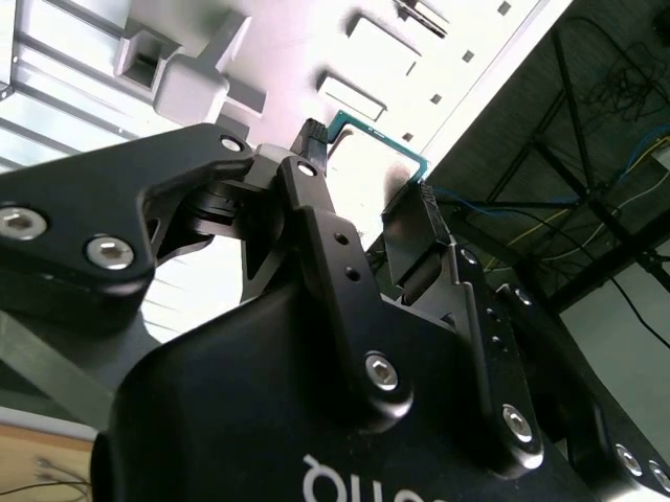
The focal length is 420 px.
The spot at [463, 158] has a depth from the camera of 51.9 inches.
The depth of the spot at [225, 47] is 9.2 inches.
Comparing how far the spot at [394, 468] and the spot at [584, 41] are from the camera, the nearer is the spot at [394, 468].
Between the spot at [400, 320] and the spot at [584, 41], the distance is 53.2 inches.
